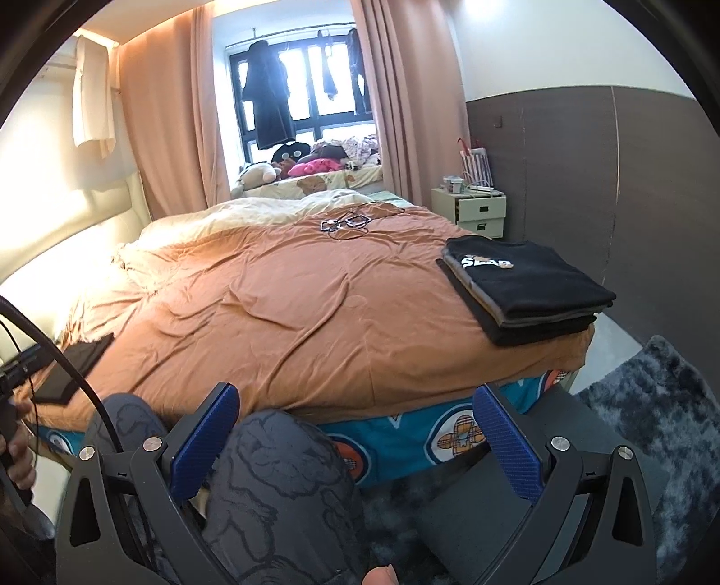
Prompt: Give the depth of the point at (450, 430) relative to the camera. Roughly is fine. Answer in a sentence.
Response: It's roughly 442 millimetres from the lens.

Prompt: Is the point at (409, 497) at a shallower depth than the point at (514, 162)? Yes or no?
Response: yes

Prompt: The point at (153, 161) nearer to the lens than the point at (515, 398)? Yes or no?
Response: no

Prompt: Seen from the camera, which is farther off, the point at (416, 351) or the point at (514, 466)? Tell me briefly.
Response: Looks like the point at (416, 351).

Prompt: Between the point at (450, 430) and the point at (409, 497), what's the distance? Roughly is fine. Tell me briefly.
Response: Roughly 224 millimetres.

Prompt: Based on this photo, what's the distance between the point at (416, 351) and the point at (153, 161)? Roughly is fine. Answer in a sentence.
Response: The distance is about 1537 millimetres.

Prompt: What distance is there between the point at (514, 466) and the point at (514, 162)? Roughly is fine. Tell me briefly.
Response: 1962 millimetres or so.

